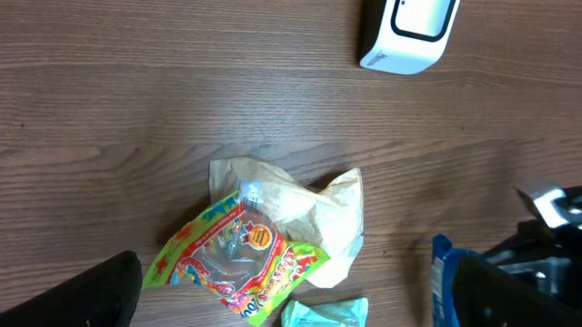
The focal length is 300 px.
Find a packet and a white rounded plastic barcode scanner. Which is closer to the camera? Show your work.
Packet: pixel (229, 252), depth ≈ 29.2 cm
White rounded plastic barcode scanner: pixel (406, 35), depth ≈ 33.0 cm
Comparison: 29.2 < 33.0
Answer: packet
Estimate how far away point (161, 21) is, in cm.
33.0
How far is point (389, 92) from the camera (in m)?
0.400
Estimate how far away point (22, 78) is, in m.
0.302
